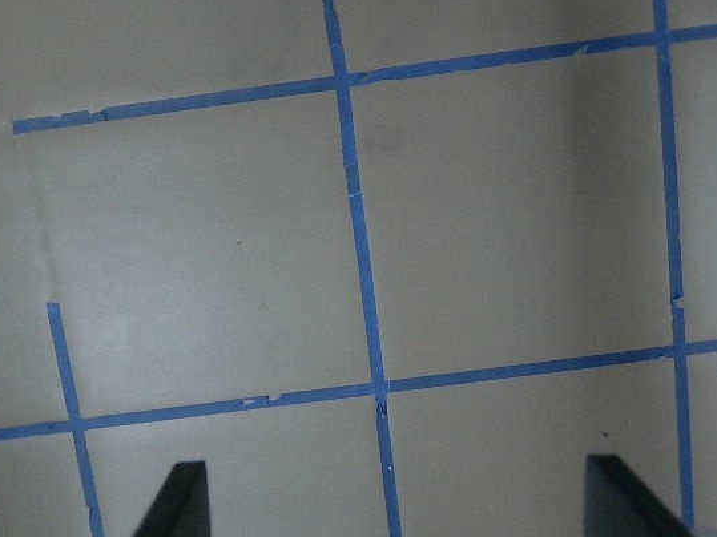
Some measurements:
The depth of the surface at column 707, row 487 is 513 mm.
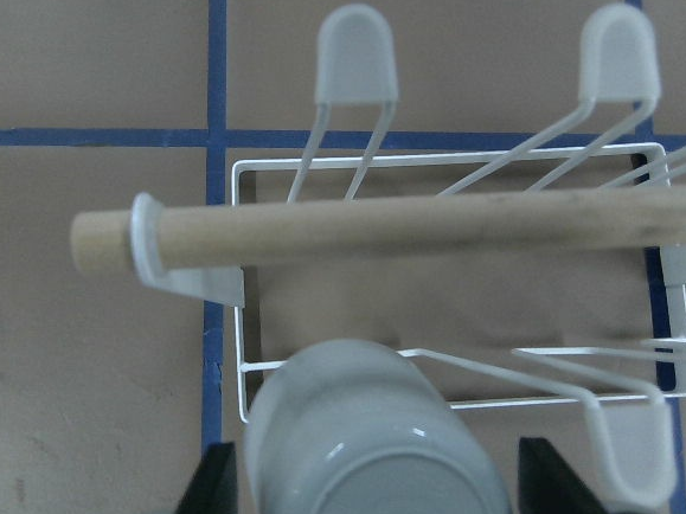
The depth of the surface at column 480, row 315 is 290 mm.
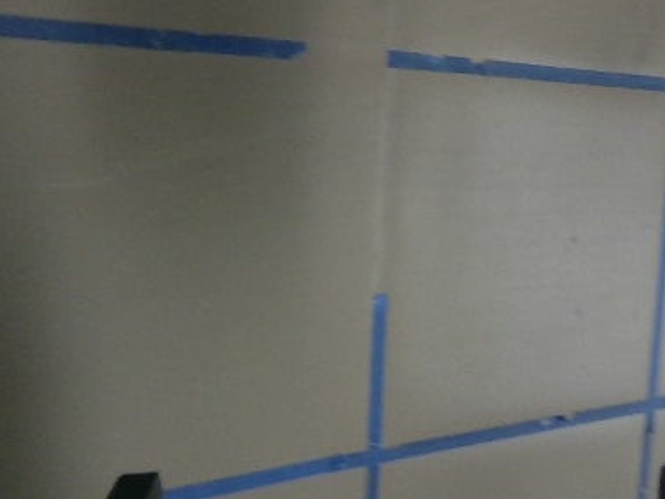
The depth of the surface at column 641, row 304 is 598 mm.
